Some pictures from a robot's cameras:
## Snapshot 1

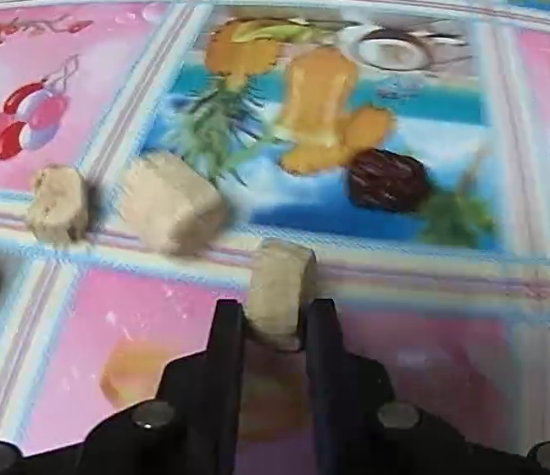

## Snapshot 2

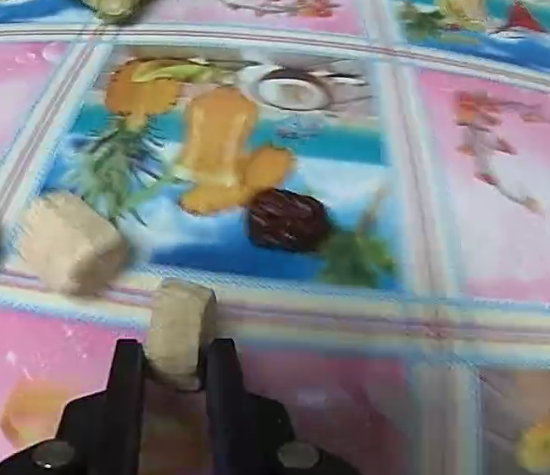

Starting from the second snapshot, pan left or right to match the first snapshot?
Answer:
Left
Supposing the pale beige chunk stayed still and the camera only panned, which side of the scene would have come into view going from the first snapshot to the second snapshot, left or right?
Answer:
Right
